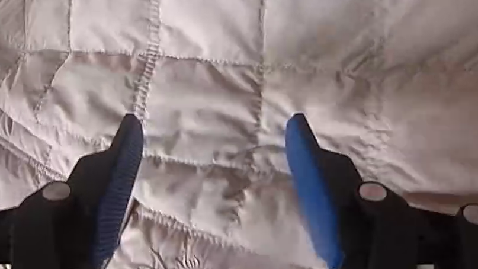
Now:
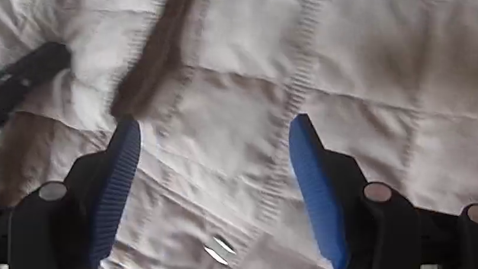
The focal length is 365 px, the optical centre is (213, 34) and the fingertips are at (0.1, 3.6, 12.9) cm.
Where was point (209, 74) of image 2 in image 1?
[78, 54]
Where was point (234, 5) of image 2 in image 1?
out of view
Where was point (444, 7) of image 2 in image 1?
out of view
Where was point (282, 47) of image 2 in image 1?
[133, 22]
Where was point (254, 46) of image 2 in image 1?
[109, 24]
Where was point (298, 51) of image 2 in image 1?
[149, 25]
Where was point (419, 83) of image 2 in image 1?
[261, 40]
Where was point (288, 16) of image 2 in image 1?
out of view
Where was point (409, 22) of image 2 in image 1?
out of view
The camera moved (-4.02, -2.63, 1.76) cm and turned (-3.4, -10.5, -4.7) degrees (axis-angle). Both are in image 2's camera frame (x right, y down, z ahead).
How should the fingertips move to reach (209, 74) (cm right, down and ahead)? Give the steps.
In image 1: (78, 54)
Lens distortion: too large to triangulate
Depth ≈ 19.8 cm
Right of the camera = (x − centre x) × depth / focal length = (209 − 213) × 19.8 / 365 = -0.2 cm
Down from the camera = (y − centre y) × depth / focal length = (74 − 34) × 19.8 / 365 = 2.2 cm
Offset = (right, down, depth) − fingertips = (-0.2, 2.2, 19.8) − (0.1, 3.6, 12.9) = (-0.3, -1.4, 6.9) cm
Would closing now pinch that exact spot? no
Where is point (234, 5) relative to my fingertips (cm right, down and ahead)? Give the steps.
In image 1: out of view, so can't triangulate
Depth ≈ 19.1 cm
Right of the camera = (x − centre x) × depth / focal length = (234 − 213) × 19.1 / 365 = 1.1 cm
Down from the camera = (y − centre y) × depth / focal length = (5 − 34) × 19.1 / 365 = -1.5 cm
Offset = (right, down, depth) − fingertips = (1.1, -1.5, 19.1) − (0.1, 3.6, 12.9) = (1.0, -5.1, 6.2) cm
Would closing now pinch that exact spot? no
